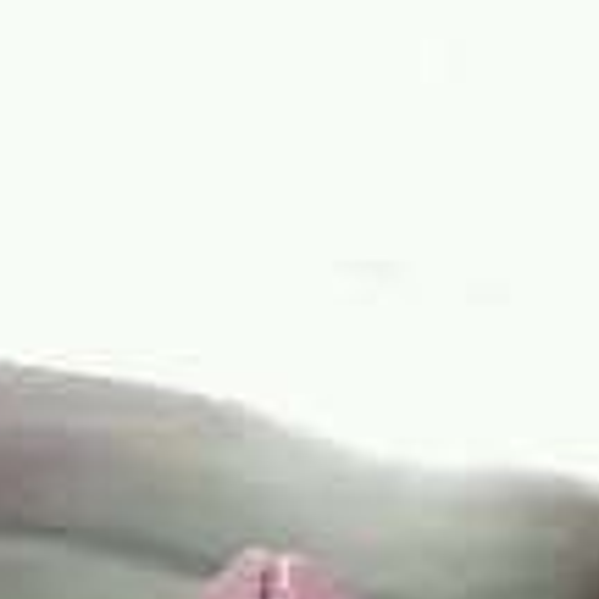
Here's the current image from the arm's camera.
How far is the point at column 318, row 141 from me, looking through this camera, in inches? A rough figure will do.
15 in
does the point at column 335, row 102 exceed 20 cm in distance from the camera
yes
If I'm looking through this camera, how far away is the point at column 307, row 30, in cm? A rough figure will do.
39 cm
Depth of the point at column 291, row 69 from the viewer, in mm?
382 mm
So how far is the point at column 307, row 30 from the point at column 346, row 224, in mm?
57 mm
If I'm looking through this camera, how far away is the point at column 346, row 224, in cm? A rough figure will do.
40 cm
